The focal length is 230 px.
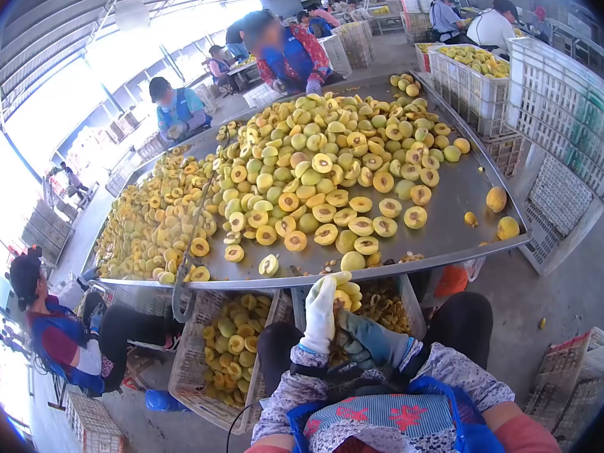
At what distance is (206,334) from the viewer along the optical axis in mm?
765

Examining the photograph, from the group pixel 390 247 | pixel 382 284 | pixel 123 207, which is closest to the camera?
pixel 390 247

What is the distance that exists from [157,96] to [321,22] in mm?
1824

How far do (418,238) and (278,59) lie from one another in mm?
1239

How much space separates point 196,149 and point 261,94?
94.3 cm

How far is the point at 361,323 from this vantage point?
0.359 m

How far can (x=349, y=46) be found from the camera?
65.62 inches

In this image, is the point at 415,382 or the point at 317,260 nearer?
the point at 415,382

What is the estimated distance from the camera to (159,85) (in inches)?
46.54

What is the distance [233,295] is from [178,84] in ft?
30.160

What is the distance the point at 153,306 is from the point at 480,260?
1.459 meters

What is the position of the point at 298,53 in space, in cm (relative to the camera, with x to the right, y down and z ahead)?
(-1.8, -95.3, 102.6)

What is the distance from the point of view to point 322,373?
358mm

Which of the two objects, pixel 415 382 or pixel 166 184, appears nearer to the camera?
pixel 415 382

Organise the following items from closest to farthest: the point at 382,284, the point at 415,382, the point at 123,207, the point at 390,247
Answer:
1. the point at 415,382
2. the point at 390,247
3. the point at 382,284
4. the point at 123,207

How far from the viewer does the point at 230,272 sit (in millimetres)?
670

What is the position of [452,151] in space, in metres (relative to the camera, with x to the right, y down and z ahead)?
(0.463, -0.227, 0.576)

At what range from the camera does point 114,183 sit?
5.446 feet

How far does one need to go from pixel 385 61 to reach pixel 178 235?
235.8 cm

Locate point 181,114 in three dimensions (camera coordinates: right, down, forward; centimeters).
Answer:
(-85.4, -78.0, 134.1)

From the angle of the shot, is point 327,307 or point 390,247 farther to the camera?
point 390,247

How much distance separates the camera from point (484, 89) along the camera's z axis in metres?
0.519

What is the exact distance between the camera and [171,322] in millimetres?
959
